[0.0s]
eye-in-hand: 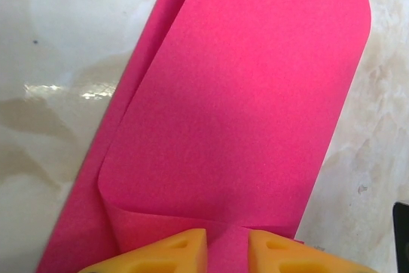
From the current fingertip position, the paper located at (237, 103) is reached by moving 3 millimeters right, 38 millimeters up and 24 millimeters forward.
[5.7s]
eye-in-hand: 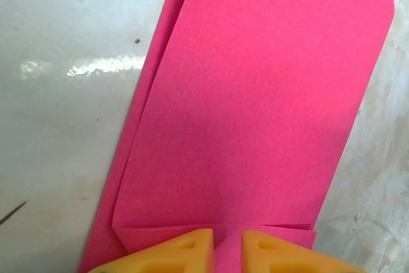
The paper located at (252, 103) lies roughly 46 millimeters from the fingertips.
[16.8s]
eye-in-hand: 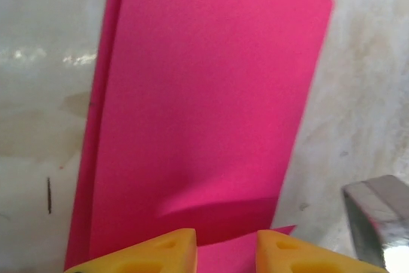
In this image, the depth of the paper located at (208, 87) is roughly 103 millimeters.
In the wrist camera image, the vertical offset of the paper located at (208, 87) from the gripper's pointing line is 41 millimeters up.
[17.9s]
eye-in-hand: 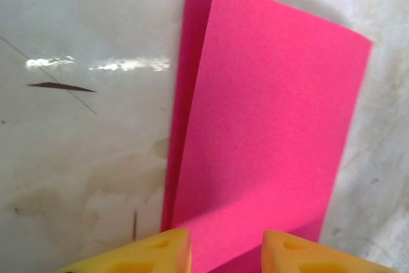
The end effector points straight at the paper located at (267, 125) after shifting 15 millimeters right and 27 millimeters up.
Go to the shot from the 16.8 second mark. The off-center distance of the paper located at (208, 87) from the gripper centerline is 7 millimeters left.
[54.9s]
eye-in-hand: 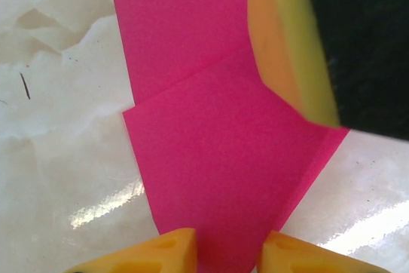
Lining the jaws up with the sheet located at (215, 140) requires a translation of 4 millimeters left and 26 millimeters up.
